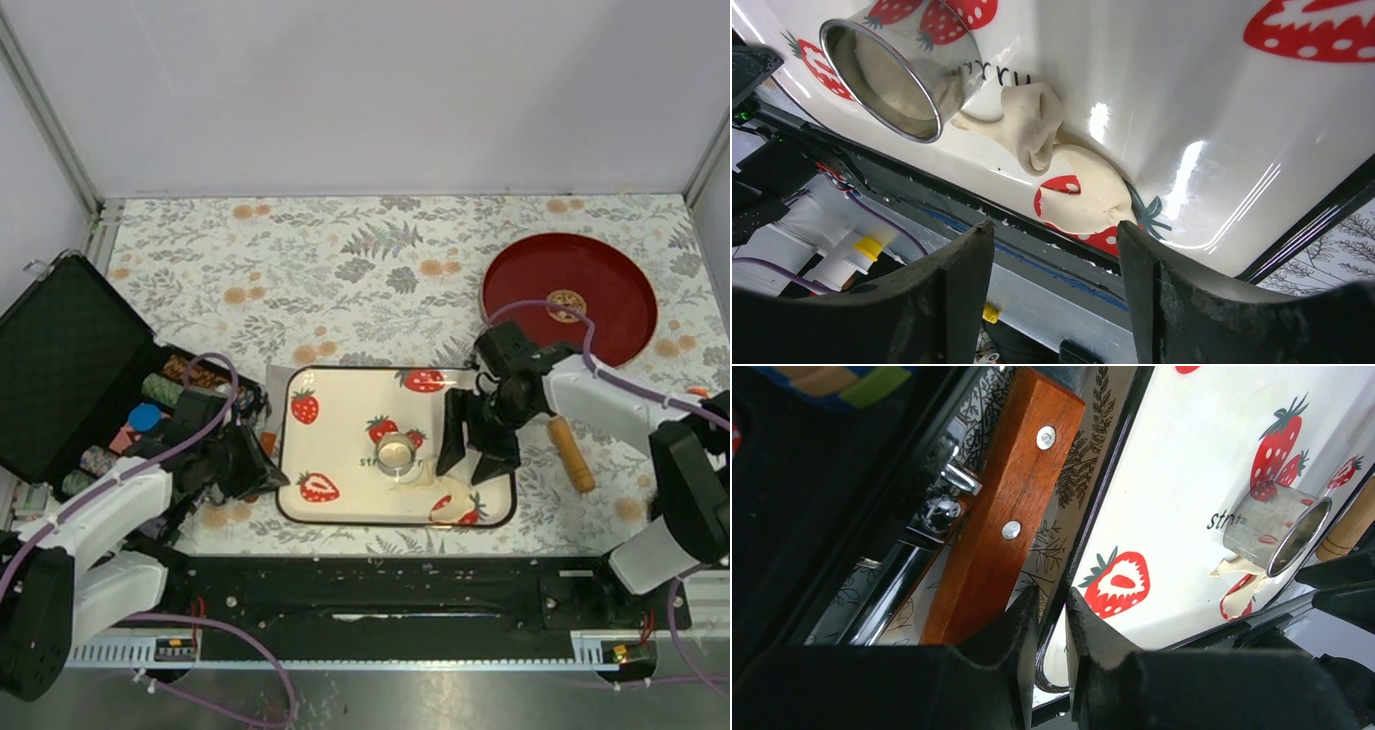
Let me know the depth of the wooden handle seen at <1012, 495>.
=> about 9.8 cm
Of point <1358, 473> and point <1118, 427>, which is a longer way from the camera?
=> point <1358, 473>
Please tell me whether point <1349, 571> or point <869, 631> is farther from the camera.
=> point <1349, 571>
What's the depth to point <986, 516>?
=> about 9.7 cm
For this image, determine the depth of point <1245, 688>.
=> about 3.1 cm
Depth estimate for point <876, 617>, please.
=> about 10.2 cm
Roughly how far is the wooden handle seen at <1012, 495> from point <986, 516> in the actual scene?
=> about 1.0 cm
